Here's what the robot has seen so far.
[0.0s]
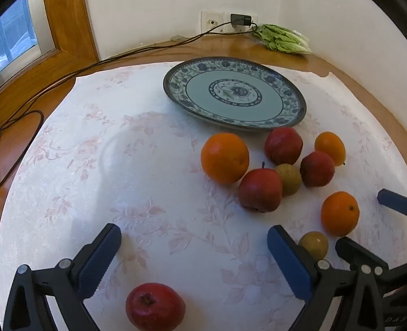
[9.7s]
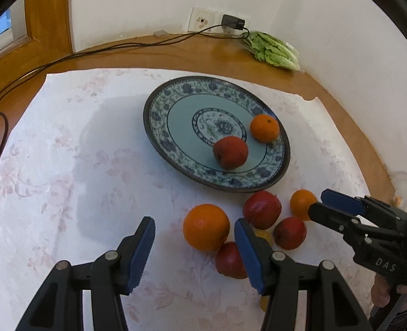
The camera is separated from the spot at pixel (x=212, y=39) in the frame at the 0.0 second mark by 44 centimetres.
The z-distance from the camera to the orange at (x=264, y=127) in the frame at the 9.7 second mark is 19 centimetres.
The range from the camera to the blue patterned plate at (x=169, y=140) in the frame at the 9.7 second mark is 17 centimetres.
